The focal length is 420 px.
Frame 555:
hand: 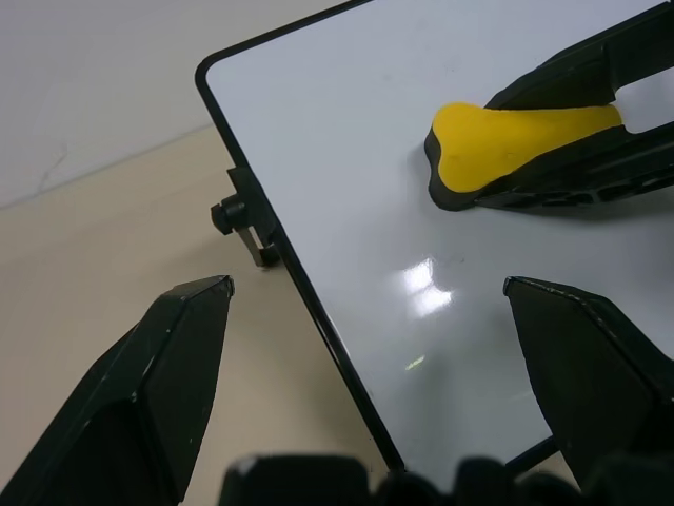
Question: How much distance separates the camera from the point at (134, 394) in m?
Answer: 0.059

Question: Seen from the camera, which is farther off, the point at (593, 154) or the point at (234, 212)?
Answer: point at (234, 212)

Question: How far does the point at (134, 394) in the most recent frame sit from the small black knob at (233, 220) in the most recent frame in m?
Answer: 0.097

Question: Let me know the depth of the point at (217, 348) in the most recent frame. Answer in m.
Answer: 0.092

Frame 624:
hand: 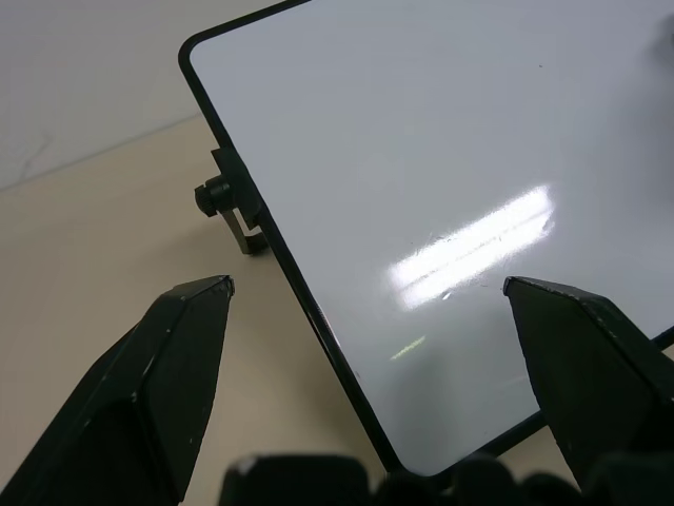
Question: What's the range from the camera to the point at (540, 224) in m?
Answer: 0.147

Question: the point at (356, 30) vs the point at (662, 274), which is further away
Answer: point at (356, 30)

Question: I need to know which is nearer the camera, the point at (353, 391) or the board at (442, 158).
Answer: point at (353, 391)

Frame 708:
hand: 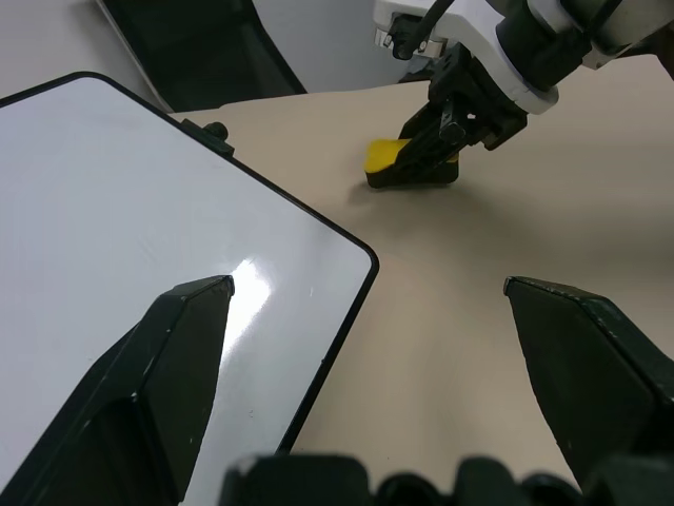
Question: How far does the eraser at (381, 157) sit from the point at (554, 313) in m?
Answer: 0.289

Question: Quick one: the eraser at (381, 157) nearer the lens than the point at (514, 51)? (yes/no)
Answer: no

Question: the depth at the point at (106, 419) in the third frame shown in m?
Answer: 0.057

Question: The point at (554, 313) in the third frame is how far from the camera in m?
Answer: 0.081

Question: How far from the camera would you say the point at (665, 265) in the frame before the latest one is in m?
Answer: 0.142

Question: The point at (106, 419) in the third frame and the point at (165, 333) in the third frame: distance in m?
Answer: 0.015

